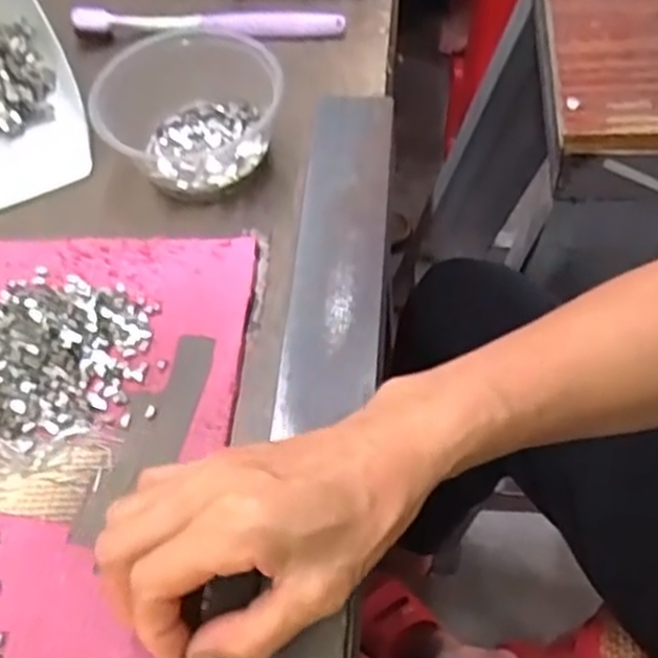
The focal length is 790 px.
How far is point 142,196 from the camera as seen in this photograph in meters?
0.490

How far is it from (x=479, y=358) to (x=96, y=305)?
20.1 cm

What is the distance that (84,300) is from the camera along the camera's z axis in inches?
16.38

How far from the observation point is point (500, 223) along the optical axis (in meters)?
1.092

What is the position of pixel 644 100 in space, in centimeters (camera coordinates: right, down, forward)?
(21.7, -15.6, 54.3)

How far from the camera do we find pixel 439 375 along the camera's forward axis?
32.9 cm

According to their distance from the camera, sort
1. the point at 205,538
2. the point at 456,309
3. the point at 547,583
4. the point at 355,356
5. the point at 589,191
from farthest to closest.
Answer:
the point at 547,583 → the point at 456,309 → the point at 589,191 → the point at 355,356 → the point at 205,538

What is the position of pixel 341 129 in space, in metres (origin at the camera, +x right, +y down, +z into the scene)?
(0.008, -0.122, 0.492)

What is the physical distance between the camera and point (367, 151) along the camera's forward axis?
1.563 feet

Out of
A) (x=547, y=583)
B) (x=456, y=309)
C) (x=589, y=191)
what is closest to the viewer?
(x=589, y=191)

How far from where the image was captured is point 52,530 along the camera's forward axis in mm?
359

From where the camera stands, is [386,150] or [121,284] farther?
[386,150]

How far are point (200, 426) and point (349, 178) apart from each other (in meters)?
0.177

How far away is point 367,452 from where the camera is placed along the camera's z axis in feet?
0.980

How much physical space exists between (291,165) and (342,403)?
0.542 ft

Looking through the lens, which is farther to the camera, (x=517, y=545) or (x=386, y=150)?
(x=517, y=545)

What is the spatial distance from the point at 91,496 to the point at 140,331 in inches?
3.52

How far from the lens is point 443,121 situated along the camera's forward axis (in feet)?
4.622

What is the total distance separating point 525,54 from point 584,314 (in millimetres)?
574

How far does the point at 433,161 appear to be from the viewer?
4.703 ft

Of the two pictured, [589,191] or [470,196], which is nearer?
[589,191]

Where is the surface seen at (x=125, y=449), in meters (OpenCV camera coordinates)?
(-0.097, 0.057, 0.377)

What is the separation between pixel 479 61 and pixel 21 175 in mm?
1023
